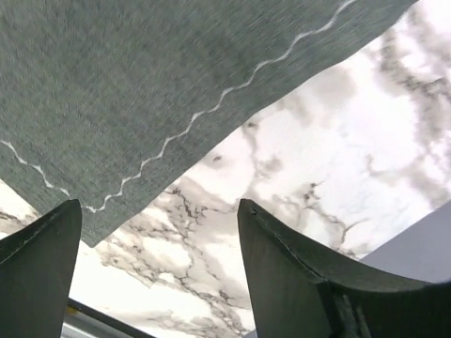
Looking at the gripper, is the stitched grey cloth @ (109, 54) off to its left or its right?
left
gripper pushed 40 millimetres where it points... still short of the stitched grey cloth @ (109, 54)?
yes
